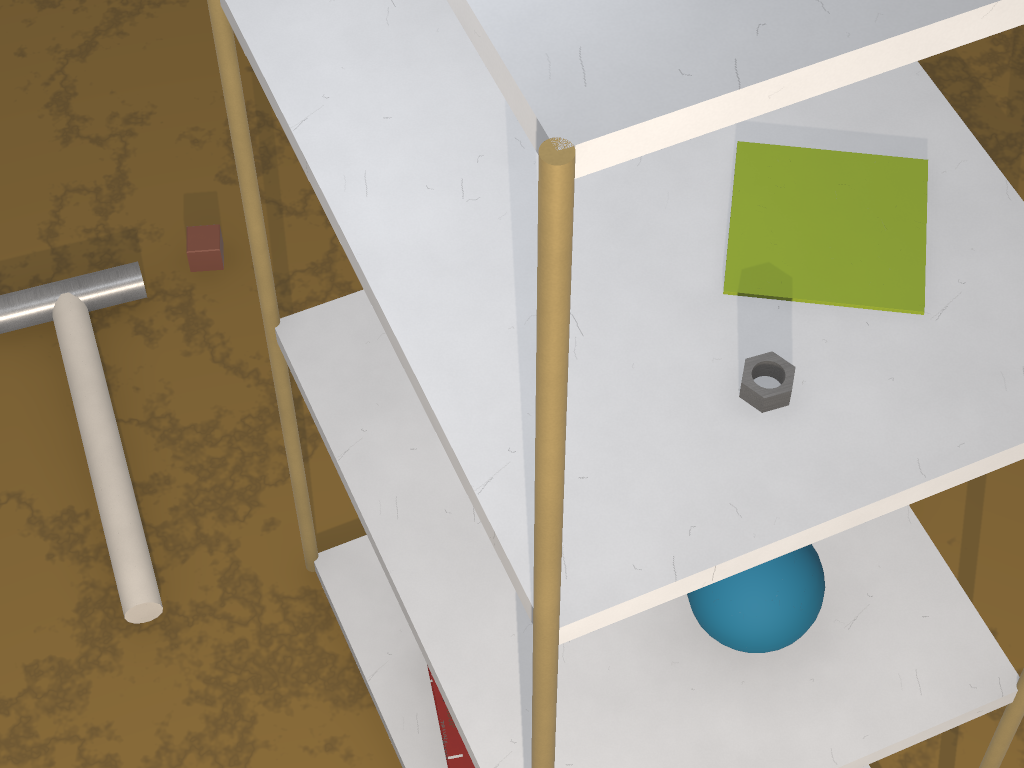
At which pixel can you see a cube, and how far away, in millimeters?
(205, 248), 1468 millimeters

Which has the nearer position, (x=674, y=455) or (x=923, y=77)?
(x=674, y=455)

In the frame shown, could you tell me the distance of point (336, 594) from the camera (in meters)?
1.321

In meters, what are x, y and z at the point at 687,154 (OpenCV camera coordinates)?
(0.073, -0.095, 0.851)

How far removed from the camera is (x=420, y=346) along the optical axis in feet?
2.612

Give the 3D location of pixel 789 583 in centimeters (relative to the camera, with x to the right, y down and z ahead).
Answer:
(13.0, 9.4, 96.2)

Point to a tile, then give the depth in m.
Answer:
[828, 228], 0.826 m

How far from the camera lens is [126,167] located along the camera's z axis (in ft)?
5.062

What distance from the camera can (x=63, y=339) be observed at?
1.425 meters

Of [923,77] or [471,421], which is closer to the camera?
[471,421]

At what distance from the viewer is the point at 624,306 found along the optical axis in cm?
80.7

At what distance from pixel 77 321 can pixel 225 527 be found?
0.191m

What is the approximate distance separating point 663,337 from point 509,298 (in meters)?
0.063

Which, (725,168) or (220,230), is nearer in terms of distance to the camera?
(725,168)

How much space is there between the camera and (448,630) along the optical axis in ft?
3.334

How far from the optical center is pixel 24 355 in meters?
1.445

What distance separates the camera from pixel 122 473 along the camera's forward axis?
136.3 cm

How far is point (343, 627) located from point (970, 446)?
0.621 m

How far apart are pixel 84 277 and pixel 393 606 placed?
34.3cm
